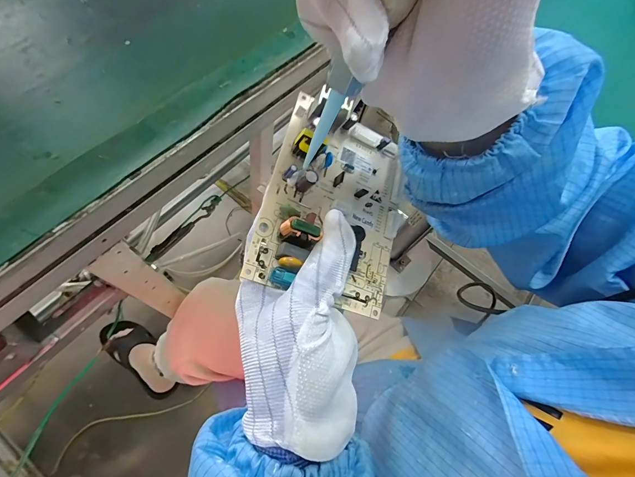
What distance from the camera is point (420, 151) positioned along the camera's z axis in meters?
0.184

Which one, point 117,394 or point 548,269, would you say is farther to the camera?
point 117,394

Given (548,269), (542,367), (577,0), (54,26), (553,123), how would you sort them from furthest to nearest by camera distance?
1. (577,0)
2. (54,26)
3. (548,269)
4. (542,367)
5. (553,123)

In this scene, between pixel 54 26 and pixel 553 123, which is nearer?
pixel 553 123

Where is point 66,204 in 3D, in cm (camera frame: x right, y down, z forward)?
(-20.4, -2.7, 25.9)

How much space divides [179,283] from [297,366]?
0.937 m

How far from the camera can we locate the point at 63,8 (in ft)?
1.131

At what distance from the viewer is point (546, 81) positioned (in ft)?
0.501

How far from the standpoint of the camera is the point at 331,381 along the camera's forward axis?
0.167 meters

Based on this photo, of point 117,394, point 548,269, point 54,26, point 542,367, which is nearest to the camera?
point 542,367

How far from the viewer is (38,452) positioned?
33.33 inches

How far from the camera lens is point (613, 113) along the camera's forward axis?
70.7cm

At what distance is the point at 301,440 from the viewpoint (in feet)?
0.504

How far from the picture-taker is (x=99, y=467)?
824 millimetres

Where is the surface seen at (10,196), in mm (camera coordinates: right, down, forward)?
(-247, -34, 256)

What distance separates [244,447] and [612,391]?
0.629ft

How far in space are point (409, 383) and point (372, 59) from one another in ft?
0.717

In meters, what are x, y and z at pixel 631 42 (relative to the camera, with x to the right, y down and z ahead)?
(0.605, -0.376, 0.611)

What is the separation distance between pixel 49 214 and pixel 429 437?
1.057ft

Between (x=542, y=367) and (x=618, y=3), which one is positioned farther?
(x=618, y=3)

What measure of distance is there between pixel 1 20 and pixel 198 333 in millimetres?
419

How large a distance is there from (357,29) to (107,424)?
1.081 m

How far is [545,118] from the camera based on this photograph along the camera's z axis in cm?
15.5
